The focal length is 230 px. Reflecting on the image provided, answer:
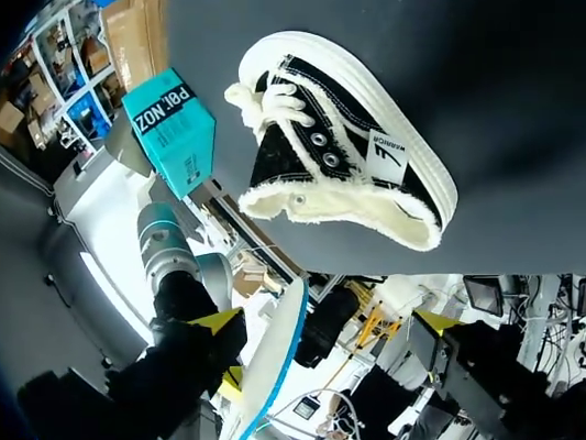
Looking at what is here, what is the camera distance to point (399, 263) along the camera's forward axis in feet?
1.067

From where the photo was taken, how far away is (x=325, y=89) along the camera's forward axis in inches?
6.15

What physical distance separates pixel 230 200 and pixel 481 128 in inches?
57.22

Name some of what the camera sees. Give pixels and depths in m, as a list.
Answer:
- shoe (342, 157): 0.148 m
- shoebox (173, 124): 0.407 m
- insole (271, 373): 0.153 m

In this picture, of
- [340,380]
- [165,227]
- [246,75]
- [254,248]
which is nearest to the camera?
[246,75]

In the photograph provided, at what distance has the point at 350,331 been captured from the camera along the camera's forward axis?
2971 mm

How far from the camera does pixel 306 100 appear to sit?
0.160 metres

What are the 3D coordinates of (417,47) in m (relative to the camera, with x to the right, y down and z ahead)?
(0.083, -0.125, 0.112)

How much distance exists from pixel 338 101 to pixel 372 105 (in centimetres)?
2.7

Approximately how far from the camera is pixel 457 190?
170mm

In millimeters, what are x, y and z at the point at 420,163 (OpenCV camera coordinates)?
(100, -46, 159)

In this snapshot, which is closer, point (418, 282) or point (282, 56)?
point (282, 56)

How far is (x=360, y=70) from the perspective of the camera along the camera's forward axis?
15.4 centimetres

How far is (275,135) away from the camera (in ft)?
0.538

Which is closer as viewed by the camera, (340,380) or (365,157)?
(365,157)

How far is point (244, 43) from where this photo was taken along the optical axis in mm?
227

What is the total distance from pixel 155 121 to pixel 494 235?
0.585m

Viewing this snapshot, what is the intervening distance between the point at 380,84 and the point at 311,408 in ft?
11.466
